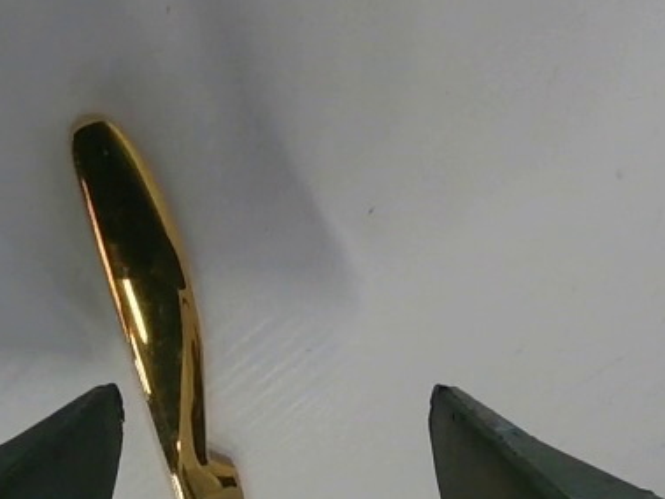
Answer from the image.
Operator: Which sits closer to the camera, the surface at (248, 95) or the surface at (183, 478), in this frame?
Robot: surface at (248, 95)
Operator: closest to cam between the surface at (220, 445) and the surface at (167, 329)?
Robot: surface at (167, 329)
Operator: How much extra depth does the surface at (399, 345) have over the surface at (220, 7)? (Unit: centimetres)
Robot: 6.1
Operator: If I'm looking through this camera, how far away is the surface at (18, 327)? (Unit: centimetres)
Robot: 14.2
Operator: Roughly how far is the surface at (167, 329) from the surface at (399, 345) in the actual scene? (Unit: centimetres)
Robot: 7.2
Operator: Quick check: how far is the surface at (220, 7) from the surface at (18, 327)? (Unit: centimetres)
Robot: 7.8
